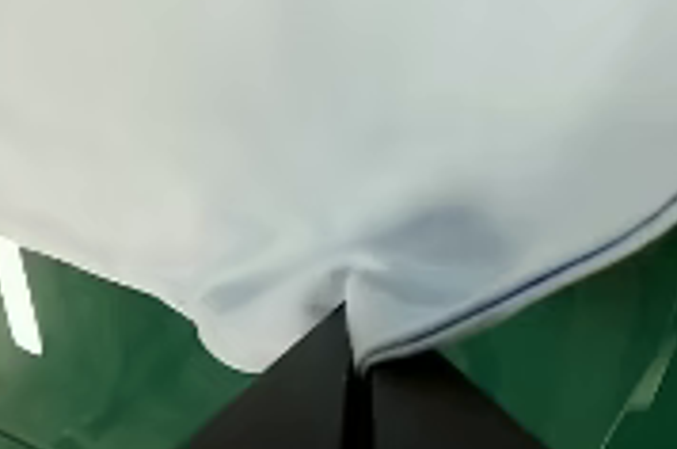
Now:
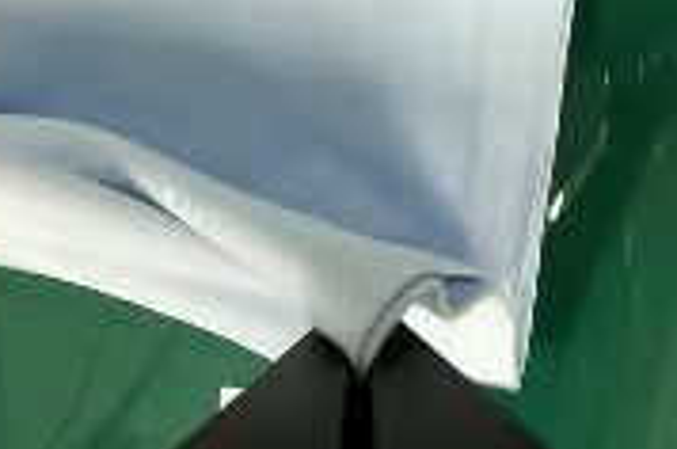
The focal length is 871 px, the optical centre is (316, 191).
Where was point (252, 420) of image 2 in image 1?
on the gripper
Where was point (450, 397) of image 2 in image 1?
on the gripper
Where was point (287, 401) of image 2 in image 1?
on the gripper
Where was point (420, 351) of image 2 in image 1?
on the gripper
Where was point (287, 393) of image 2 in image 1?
on the gripper
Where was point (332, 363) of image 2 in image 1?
on the gripper
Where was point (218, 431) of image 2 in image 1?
on the gripper
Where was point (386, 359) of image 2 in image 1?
on the gripper
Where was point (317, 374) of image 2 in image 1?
on the gripper
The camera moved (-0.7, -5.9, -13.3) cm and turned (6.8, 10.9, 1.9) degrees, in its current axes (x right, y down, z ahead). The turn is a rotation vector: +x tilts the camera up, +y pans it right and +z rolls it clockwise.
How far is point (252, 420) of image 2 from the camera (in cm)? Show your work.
Match in image 1: it moves with the camera, so can't triangulate
Depth by eye ~ 11.4 cm
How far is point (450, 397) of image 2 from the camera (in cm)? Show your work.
Match in image 1: it moves with the camera, so can't triangulate
Depth by eye ~ 12.0 cm
